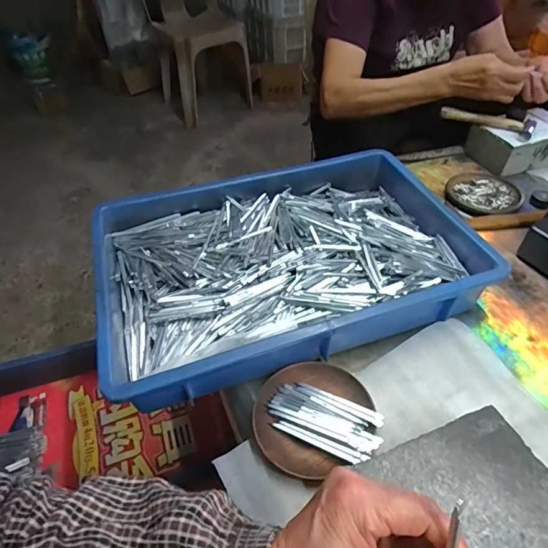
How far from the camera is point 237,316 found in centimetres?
46.9

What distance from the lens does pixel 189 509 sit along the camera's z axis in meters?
0.241

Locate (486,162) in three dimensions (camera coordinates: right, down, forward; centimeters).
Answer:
(36.8, -19.3, 70.5)

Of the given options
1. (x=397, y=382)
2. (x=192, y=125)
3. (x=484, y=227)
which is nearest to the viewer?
(x=397, y=382)

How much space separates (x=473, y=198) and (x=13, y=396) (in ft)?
2.779

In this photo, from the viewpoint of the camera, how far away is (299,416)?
15.53 inches

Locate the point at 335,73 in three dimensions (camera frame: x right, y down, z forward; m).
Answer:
(0.113, -0.371, 0.753)

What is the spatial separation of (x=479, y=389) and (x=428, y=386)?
2.02 inches

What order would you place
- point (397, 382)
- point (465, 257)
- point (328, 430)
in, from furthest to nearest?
1. point (465, 257)
2. point (397, 382)
3. point (328, 430)

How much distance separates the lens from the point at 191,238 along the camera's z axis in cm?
51.7

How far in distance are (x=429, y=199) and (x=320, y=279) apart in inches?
7.74

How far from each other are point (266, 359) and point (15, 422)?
0.534 metres

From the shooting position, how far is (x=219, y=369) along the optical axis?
1.243 feet

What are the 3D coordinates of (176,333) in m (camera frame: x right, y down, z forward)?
(-0.110, 0.067, 0.462)

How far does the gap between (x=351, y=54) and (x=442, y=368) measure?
609 mm

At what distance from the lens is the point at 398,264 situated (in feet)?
1.577

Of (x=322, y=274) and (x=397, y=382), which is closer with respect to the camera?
(x=397, y=382)

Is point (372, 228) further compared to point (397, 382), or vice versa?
point (372, 228)

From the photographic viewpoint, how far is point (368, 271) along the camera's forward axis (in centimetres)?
48.5

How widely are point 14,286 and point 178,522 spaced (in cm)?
125.1

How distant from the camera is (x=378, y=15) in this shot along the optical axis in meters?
0.772

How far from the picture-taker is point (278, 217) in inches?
21.72

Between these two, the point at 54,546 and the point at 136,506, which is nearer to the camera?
the point at 54,546
